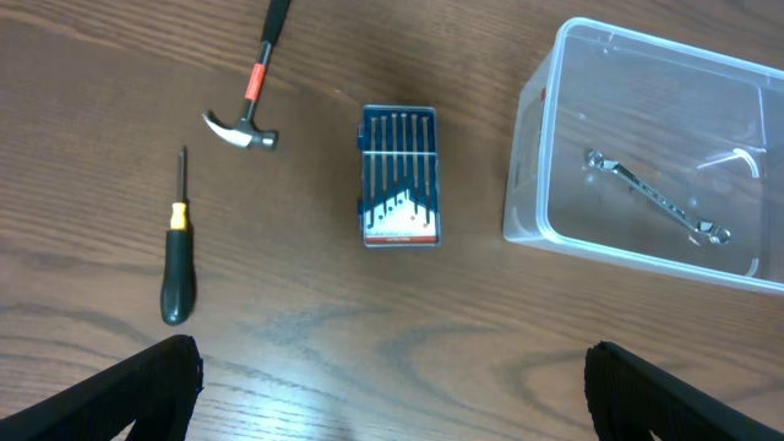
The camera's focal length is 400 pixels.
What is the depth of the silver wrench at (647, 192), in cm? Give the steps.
Physical size ≈ 17.5 cm
Opposite edges: (589, 156), (728, 242)
Apparent size = √((728 - 589)² + (242 - 156)²) = 163 px
Depth = focal length · physical size / apparent size = 400 · 17.5 / 163 = 42.9 cm
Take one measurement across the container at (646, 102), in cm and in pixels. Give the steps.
Physical size ≈ 18.6 cm
Opposite edges: (637, 267), (680, 44)
Apparent size = √((680 - 637)² + (267 - 44)²) = 227 px
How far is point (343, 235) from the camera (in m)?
0.357
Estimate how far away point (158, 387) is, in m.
0.079
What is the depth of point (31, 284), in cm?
31.6
